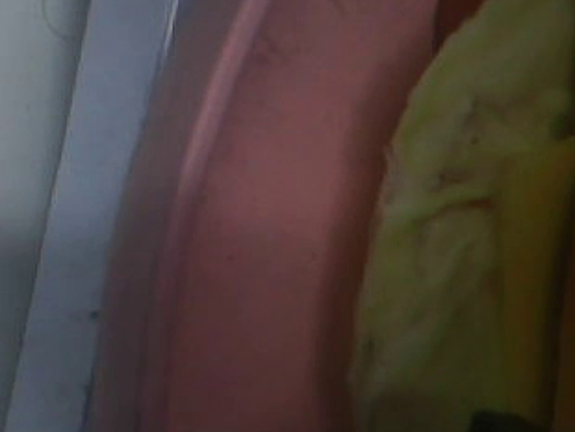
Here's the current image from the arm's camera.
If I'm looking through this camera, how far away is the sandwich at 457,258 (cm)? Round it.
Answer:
16 cm or so.
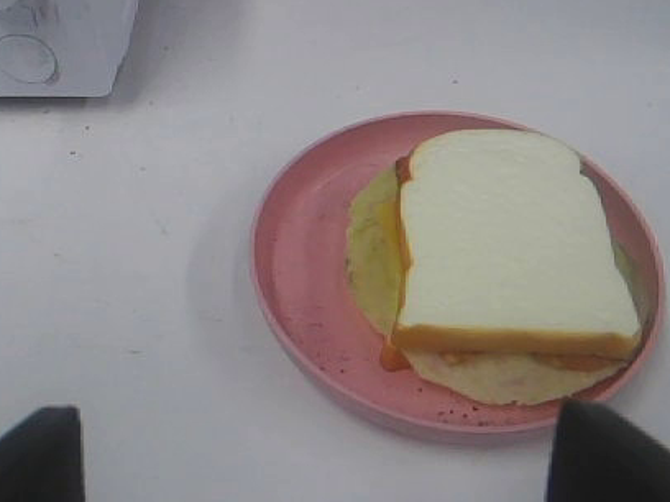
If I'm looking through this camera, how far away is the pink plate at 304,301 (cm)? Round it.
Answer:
43 cm or so.
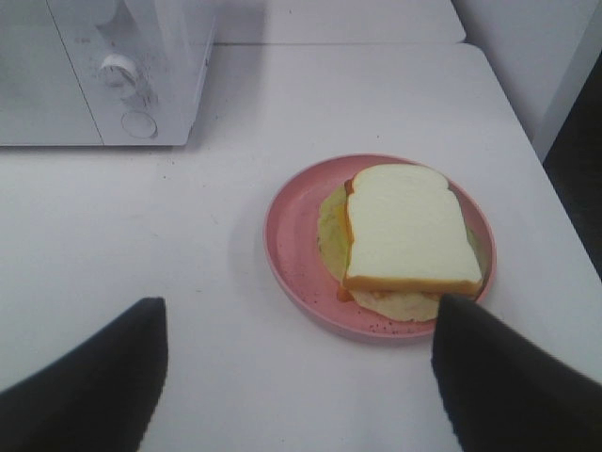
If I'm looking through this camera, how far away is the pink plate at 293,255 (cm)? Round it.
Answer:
44 cm or so.
